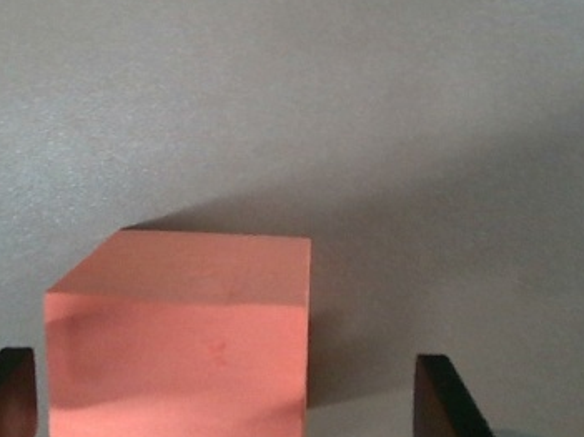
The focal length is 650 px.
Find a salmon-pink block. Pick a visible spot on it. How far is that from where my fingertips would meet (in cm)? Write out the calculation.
Where the fingertips would meet: pixel (226, 387), depth: about 16.4 cm
Salmon-pink block: pixel (178, 331), depth: about 14.8 cm
Ahead = object depth - fingertip depth = 14.8 - 16.4 = -1.6 cm
Right of the fingertips: about -1.0 cm
Down from the fingertips: about -1.9 cm
Total distance = sqrt(ahead^2 + right^2 + down^2) = sqrt((-1.6)^2 + (-1.0)^2 + (-1.9)^2) = 2.7 cm
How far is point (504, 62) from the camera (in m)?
0.191
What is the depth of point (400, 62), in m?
0.194
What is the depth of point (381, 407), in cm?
20.8
